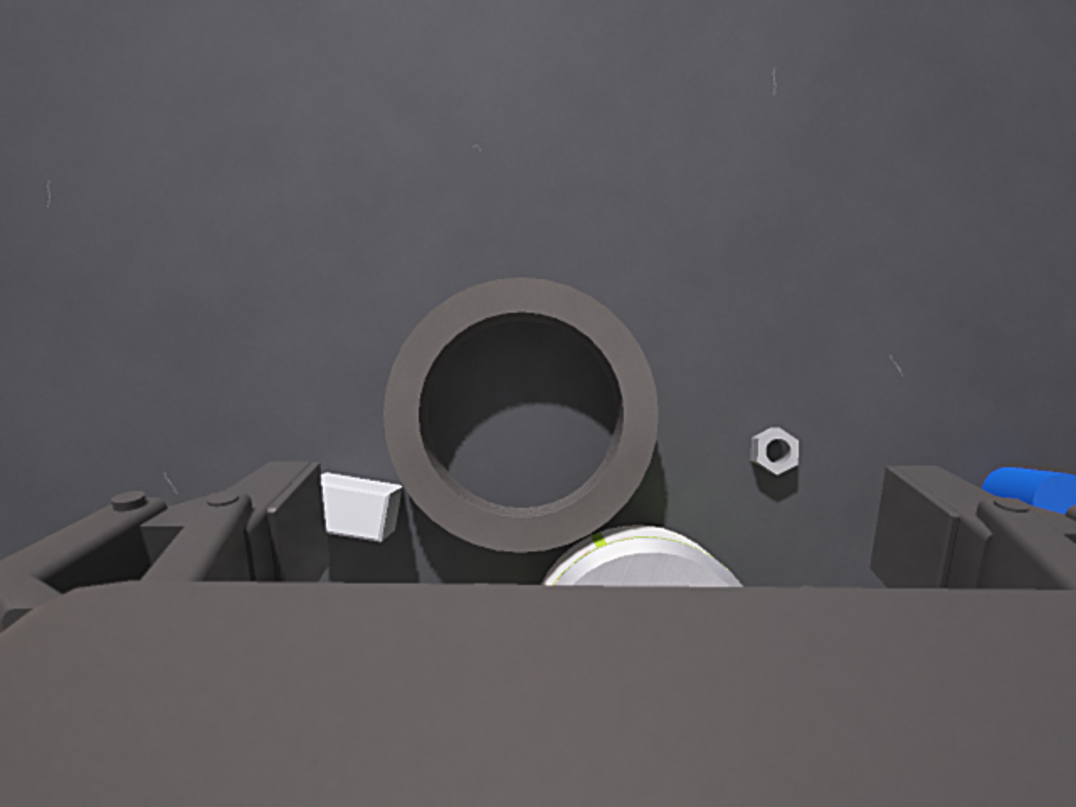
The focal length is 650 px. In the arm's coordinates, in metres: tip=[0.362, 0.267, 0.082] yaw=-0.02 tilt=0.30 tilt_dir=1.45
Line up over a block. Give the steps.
Block: pixel (360, 506)
Going straight down, the gripper lands at: (562, 462)
Gap right in the picture ≈ -0.075 m
Gap up in the picture ≈ -0.014 m
Picture right, in the arm's axes = (cos(yaw), sin(yaw)) = (cos(-0.02), sin(-0.02)) = (1.000, -0.020)
Picture up, in the arm's axes = (-sin(yaw), cos(yaw)) = (0.020, 1.000)
Move = gap right * picture right + gap up * picture up = -0.075 * (1.000, -0.020) + (-0.014) * (0.020, 1.000) = (-0.075, -0.013) m
Goal = tip + move = (0.362, 0.267) + (-0.075, -0.013) = (0.287, 0.254) m
Length of the move = sqrt((-0.075)^2 + (-0.013)^2) = 0.076 m
Lined up to begin with (within 0.02 m)? 0.076 >= 0.02, so no
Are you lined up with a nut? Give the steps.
Nut: pixel (787, 453)
Going straight down, the gripper lands at: (562, 462)
Gap right in the picture ≈ 0.090 m
Gap up in the picture ≈ 0.005 m
Picture right, in the arm's axes = (cos(yaw), sin(yaw)) = (cos(-0.02), sin(-0.02)) = (1.000, -0.020)
Picture up, in the arm's axes = (-sin(yaw), cos(yaw)) = (0.020, 1.000)
Move = gap right * picture right + gap up * picture up = 0.090 * (1.000, -0.020) + 0.005 * (0.020, 1.000) = (0.090, 0.003) m
Goal = tip + move = (0.362, 0.267) + (0.090, 0.003) = (0.452, 0.270) m
Length of the move = sqrt(0.090^2 + 0.003^2) = 0.090 m
Lined up (within 0.02 m)? 0.090 >= 0.02, so no
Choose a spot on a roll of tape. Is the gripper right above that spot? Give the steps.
Roll of tape: pixel (424, 456)
Going straight down, the gripper lands at: (562, 462)
Gap right in the picture ≈ -0.052 m
Gap up in the picture ≈ 0.004 m
Picture right, in the arm's axes = (cos(yaw), sin(yaw)) = (cos(-0.02), sin(-0.02)) = (1.000, -0.020)
Picture up, in the arm's axes = (-sin(yaw), cos(yaw)) = (0.020, 1.000)
Move = gap right * picture right + gap up * picture up = -0.052 * (1.000, -0.020) + 0.004 * (0.020, 1.000) = (-0.052, 0.005) m
Goal = tip + move = (0.362, 0.267) + (-0.052, 0.005) = (0.310, 0.272) m
Length of the move = sqrt((-0.052)^2 + 0.005^2) = 0.052 m
Lined up (within 0.02 m)? 0.052 >= 0.02, so no
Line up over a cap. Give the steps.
Cap: pixel (1034, 488)
Going straight down, the gripper lands at: (562, 462)
Gap right in the picture ≈ 0.173 m
Gap up in the picture ≈ -0.007 m
Picture right, in the arm's axes = (cos(yaw), sin(yaw)) = (cos(-0.02), sin(-0.02)) = (1.000, -0.020)
Picture up, in the arm's axes = (-sin(yaw), cos(yaw)) = (0.020, 1.000)
Move = gap right * picture right + gap up * picture up = 0.173 * (1.000, -0.020) + (-0.007) * (0.020, 1.000) = (0.173, -0.010) m
Goal = tip + move = (0.362, 0.267) + (0.173, -0.010) = (0.535, 0.257) m
Length of the move = sqrt(0.173^2 + (-0.010)^2) = 0.173 m
Lined up to begin with (within 0.02 m)? 0.173 >= 0.02, so no
